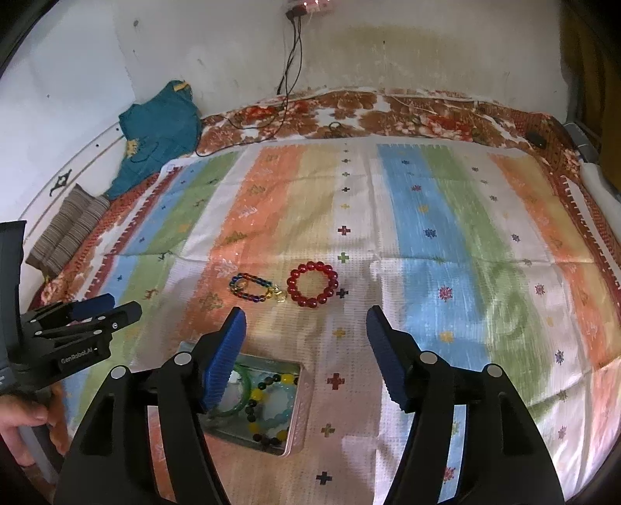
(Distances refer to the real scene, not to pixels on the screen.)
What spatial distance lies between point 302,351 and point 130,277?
39.0cm

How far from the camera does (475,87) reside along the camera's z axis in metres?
0.59

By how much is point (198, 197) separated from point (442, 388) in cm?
59.4

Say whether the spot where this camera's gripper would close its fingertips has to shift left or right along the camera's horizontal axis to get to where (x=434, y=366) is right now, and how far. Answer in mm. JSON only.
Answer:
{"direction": "right", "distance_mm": 43}

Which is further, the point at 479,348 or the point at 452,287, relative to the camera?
the point at 452,287

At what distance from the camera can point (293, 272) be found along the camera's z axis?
0.35 metres

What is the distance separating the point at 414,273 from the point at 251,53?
0.99 metres

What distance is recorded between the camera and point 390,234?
0.36 m

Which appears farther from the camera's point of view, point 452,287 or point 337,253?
point 337,253

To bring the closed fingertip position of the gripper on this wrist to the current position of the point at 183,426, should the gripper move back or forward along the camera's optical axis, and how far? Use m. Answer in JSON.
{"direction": "back", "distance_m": 0.084}

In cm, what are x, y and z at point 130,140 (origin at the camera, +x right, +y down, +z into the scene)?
(-82.9, -52.2, 77.5)

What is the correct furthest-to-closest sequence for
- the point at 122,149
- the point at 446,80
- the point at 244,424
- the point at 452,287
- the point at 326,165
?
the point at 122,149 → the point at 446,80 → the point at 326,165 → the point at 452,287 → the point at 244,424

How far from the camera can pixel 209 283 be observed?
1.181 feet

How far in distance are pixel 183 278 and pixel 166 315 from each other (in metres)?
0.07

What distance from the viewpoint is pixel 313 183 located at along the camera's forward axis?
487 mm

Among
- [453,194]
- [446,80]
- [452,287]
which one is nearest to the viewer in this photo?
[452,287]

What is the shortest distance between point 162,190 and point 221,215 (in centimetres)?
34.1

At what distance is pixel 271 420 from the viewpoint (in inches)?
8.43

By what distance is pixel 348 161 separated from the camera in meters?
0.53

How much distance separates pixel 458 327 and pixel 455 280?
0.07 meters

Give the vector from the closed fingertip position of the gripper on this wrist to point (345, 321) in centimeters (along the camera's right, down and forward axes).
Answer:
(4.3, 4.7, 15.6)

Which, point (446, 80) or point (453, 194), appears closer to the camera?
point (453, 194)

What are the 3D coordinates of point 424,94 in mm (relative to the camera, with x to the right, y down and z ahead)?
(431, -596, 672)

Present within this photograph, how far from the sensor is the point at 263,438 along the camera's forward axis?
7.86 inches

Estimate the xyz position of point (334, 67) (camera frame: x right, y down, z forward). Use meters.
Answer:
(0.093, -0.709, 0.703)

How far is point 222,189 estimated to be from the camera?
52.9 cm

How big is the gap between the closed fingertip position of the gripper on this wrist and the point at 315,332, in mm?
166
